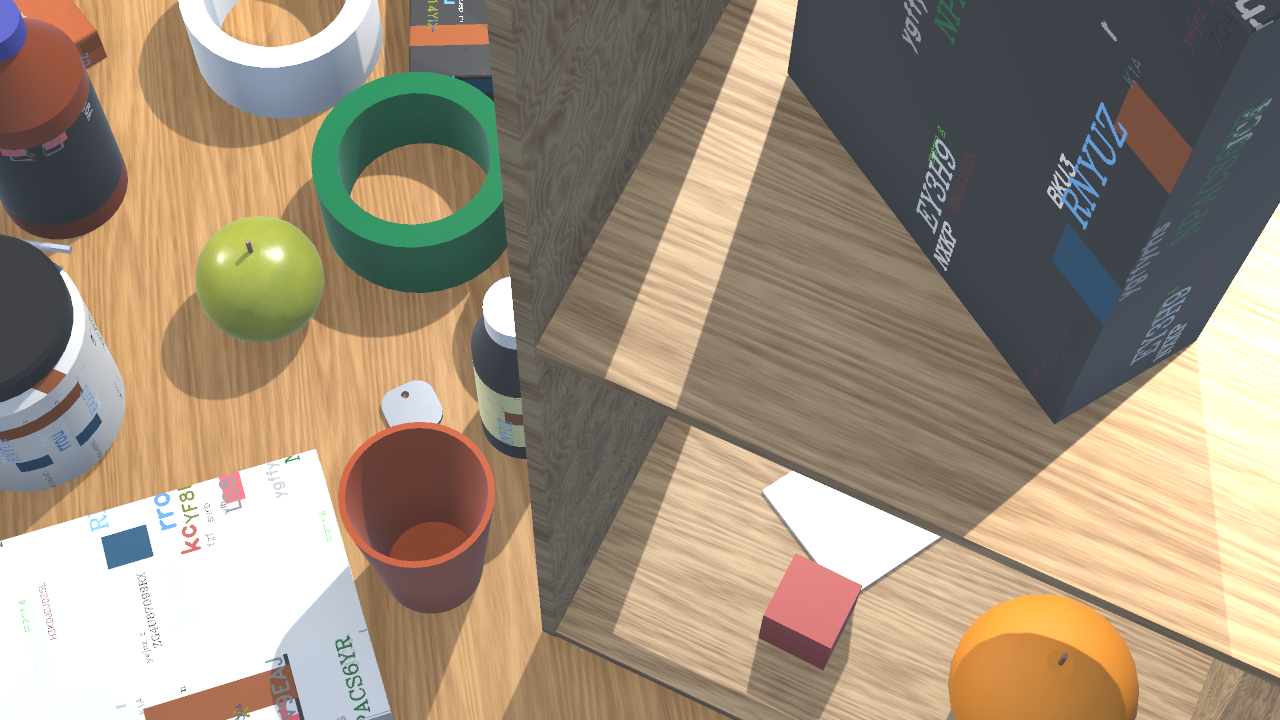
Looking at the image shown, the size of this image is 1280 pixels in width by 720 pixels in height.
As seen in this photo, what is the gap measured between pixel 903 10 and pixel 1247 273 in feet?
0.542

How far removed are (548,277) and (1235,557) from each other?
0.771 feet

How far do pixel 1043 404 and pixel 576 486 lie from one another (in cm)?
24.4

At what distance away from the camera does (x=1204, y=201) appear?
0.542 metres

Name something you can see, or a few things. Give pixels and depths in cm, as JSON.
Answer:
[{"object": "key", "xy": [413, 405], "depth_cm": 99.1}]

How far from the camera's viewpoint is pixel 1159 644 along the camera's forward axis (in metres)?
0.940

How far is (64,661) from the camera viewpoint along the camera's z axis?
3.012ft

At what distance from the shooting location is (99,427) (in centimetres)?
95.5

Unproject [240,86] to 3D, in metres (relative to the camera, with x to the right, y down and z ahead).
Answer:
(-0.207, -0.142, 1.043)

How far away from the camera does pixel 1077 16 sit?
1.699ft

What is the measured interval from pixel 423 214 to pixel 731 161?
37.4cm

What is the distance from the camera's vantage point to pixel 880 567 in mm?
952

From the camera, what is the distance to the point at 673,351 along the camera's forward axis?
664mm

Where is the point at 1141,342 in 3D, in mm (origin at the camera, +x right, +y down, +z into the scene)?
(157, -5, 629)

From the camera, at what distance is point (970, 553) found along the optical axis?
37.73 inches

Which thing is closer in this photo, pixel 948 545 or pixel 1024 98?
pixel 1024 98

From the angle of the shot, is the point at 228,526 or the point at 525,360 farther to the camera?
the point at 228,526

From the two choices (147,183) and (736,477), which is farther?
(147,183)
